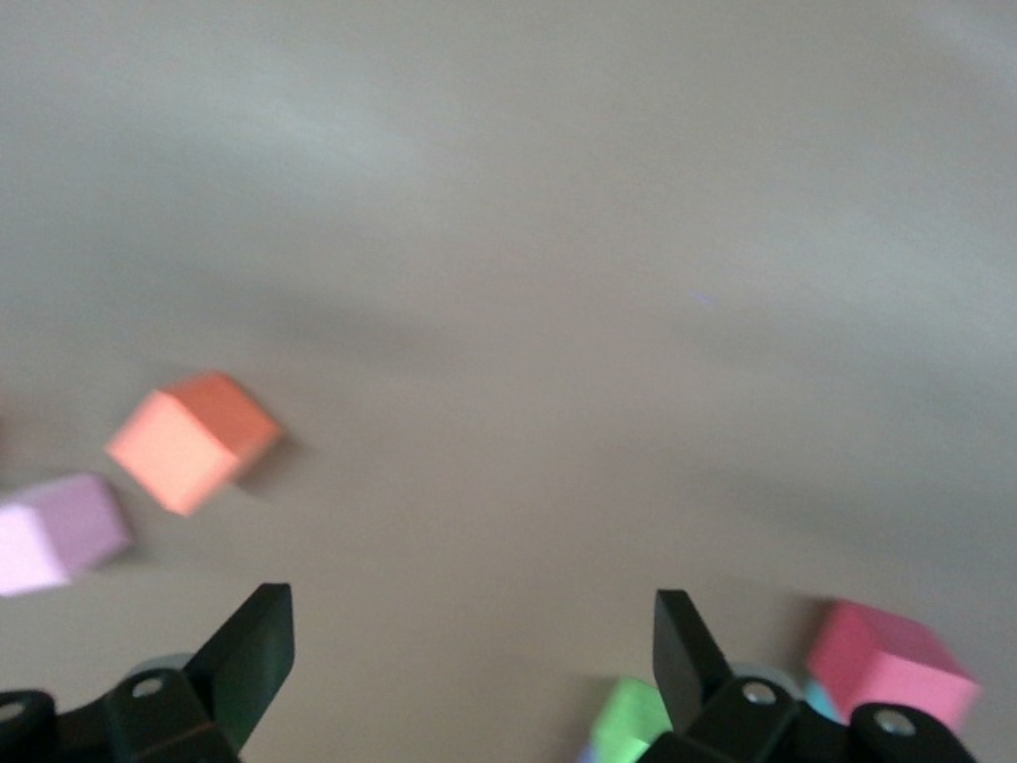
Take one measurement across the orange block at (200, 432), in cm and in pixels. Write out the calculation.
Real span ≈ 9.0 cm
Edge pixels: (145, 488), (244, 389)
Span in the image = √((244 - 145)² + (488 - 389)²) = 140 px
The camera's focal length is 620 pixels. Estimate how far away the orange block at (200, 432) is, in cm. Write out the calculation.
Distance from the camera = focal length × real span / span in the image = 620 × 9.0 / 140 = 39.9 cm
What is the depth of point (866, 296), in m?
0.381
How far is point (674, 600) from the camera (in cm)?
13.9
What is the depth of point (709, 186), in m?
0.375
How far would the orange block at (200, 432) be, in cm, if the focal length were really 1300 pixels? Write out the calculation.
Distance from the camera = focal length × real span / span in the image = 1300 × 9.0 / 140 = 83.6 cm
